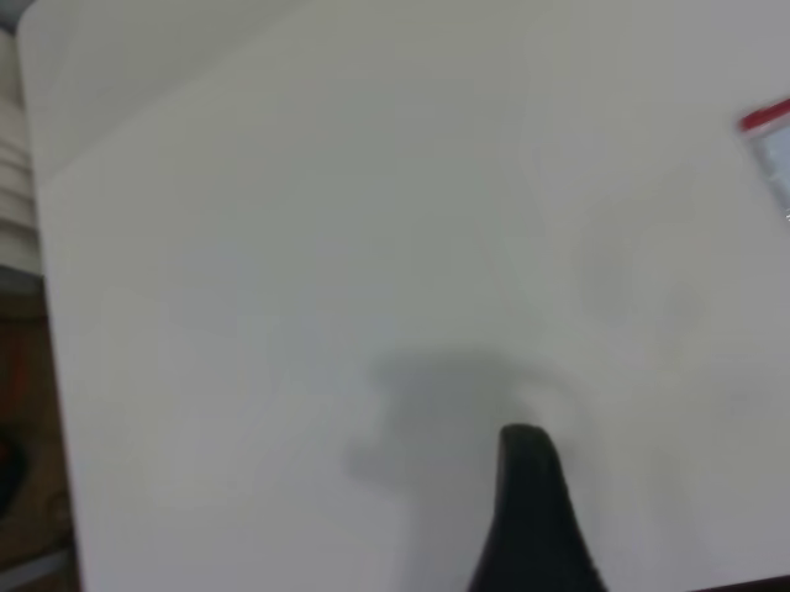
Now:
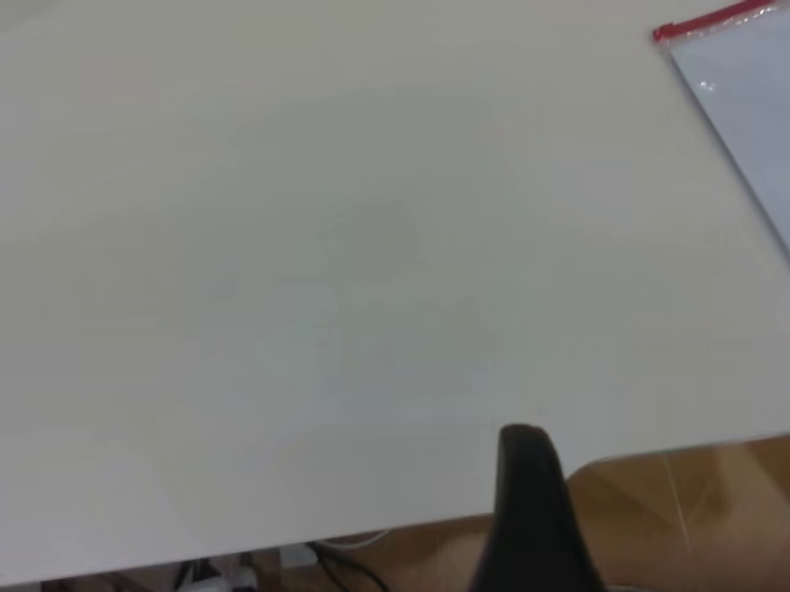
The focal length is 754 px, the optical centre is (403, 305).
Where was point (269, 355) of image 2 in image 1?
[373, 507]
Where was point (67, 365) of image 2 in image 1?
[195, 524]
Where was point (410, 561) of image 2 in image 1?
hidden
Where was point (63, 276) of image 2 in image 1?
[178, 438]
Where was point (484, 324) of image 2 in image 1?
[573, 468]
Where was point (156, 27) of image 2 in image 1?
[224, 165]
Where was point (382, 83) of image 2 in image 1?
[453, 211]
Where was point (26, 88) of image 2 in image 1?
[112, 243]
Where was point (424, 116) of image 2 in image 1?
[499, 245]
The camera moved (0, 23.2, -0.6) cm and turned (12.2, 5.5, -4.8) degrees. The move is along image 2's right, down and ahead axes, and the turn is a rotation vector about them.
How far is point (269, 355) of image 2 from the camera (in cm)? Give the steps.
Same point in image 1: (373, 507)
Lens distortion: small
With the camera's turn undone = (373, 507) rotated by (-12.2, -5.5, 4.8) degrees = (268, 689)
Shift in y = 689 - 355 = 334 px
Pixels from centre = 689 - 305 = 384 px
Depth = (focal length * move down - pixels from centre * move ahead) / shift = (754 * 23.2 - 384 * (-0.6)) / 334 = (17492.8 - (-230.4)) / 334 = 17723.2 / 334 = 53.1 cm
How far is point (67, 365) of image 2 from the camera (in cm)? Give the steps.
Same point in image 1: (195, 524)
Lens distortion: small
With the camera's turn undone = (195, 524) rotated by (-12.2, -5.5, 4.8) degrees = (64, 700)
Shift in y = 700 - 365 = 335 px
Pixels from centre = 700 - 305 = 395 px
Depth = (focal length * move down - pixels from centre * move ahead) / shift = (754 * 23.2 - 395 * (-0.6)) / 335 = (17492.8 - (-237)) / 335 = 17729.8 / 335 = 52.9 cm
